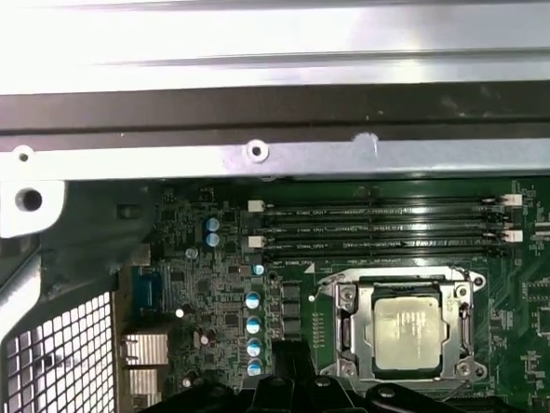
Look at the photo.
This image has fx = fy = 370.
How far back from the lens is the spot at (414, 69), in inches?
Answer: 10.0
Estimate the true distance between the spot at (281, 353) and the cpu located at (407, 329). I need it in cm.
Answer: 10.9
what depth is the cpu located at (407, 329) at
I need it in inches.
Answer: 8.6
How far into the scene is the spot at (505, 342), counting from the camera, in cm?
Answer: 22.7
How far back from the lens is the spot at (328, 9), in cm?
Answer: 25.2
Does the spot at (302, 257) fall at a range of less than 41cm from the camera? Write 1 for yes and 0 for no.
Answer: 1
